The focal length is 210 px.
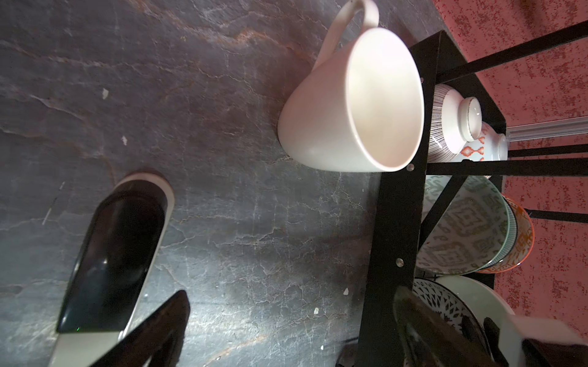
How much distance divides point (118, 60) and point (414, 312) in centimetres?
21.2

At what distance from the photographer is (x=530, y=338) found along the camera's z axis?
11.7 centimetres

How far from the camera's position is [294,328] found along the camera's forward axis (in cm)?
21.6

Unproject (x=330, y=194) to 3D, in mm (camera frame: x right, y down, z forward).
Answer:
(45, 14, 241)

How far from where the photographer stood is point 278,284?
0.674ft

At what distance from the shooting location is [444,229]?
264 mm

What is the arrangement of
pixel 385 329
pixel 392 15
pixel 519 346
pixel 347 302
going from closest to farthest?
pixel 519 346 < pixel 385 329 < pixel 347 302 < pixel 392 15

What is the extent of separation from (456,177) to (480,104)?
0.802 feet

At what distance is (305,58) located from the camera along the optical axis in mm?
220

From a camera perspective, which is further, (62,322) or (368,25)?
(368,25)

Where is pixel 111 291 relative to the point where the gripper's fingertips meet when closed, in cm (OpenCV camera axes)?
(-8.1, -0.4, 0.0)

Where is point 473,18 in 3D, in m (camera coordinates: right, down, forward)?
(0.353, -0.299, 0.401)

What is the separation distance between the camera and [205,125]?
0.549 ft

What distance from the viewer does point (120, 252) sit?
9.3 cm

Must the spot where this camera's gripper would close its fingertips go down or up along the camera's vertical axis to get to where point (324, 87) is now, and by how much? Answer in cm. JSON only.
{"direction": "up", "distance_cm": 10.4}

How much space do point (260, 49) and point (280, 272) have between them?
201mm

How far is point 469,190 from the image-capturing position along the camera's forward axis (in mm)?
242

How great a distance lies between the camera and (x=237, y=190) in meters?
0.182

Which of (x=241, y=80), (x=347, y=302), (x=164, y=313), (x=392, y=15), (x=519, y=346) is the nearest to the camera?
(x=164, y=313)

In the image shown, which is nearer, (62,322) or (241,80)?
(62,322)

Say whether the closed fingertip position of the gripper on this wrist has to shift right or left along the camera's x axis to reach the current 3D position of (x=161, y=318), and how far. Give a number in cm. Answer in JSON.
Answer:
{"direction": "left", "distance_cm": 4.7}

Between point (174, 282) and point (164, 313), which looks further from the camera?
point (174, 282)

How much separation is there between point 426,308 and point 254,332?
0.550 ft

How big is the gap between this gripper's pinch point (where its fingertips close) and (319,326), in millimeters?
178

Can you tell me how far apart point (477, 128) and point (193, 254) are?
340mm

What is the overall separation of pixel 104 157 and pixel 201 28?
0.115 meters

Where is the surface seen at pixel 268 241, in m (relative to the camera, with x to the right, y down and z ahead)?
(-0.022, 0.054, 0.199)
